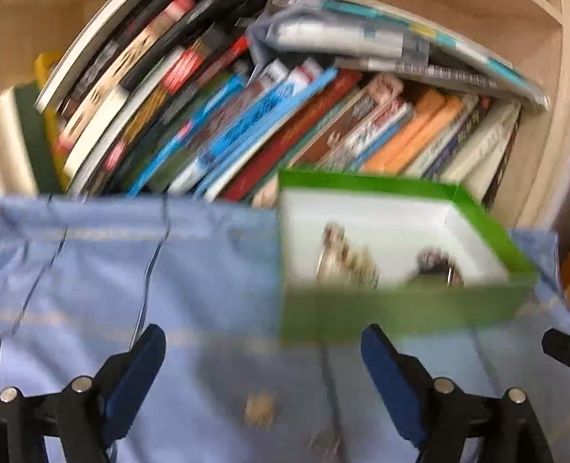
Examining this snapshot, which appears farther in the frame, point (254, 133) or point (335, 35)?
point (254, 133)

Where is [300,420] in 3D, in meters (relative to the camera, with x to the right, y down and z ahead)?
(0.014, 0.136, 0.174)

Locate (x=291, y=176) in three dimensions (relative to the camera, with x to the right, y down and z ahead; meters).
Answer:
(0.008, -0.070, 0.358)

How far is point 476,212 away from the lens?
1.089 feet

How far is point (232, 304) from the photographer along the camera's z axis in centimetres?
26.1

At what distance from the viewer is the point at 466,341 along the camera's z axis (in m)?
0.23

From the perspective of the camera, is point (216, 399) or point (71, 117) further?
point (71, 117)

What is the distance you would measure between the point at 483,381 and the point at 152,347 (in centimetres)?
27.9

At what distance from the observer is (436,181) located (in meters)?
0.37

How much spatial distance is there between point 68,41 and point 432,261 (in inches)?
25.90

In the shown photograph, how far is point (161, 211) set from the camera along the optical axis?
0.34m

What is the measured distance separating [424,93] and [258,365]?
1.269 feet

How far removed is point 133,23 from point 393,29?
0.951 ft

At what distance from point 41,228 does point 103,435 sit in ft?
1.30

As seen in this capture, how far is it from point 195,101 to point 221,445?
12.77 inches

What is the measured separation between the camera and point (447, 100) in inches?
12.41

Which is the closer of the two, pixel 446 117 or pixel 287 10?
pixel 287 10

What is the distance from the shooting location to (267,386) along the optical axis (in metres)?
0.20

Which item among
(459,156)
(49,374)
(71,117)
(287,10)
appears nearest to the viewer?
(49,374)

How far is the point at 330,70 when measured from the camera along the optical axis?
284 mm

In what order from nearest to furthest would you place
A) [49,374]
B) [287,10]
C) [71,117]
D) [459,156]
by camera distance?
[49,374], [287,10], [71,117], [459,156]

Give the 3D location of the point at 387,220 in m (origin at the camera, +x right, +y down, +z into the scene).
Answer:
(0.147, -0.017, 0.392)

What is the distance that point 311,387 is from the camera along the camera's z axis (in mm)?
197
